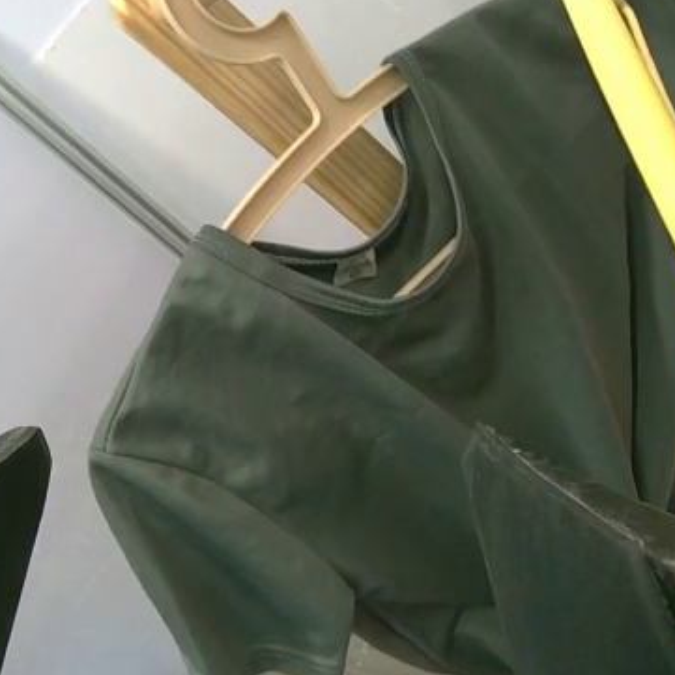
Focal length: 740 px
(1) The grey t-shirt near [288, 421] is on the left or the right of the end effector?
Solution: right
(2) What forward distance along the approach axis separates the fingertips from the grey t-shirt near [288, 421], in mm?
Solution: 131
